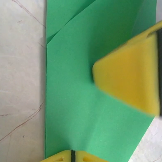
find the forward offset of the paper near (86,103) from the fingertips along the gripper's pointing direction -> 1.7 cm.
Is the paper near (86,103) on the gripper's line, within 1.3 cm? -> No.
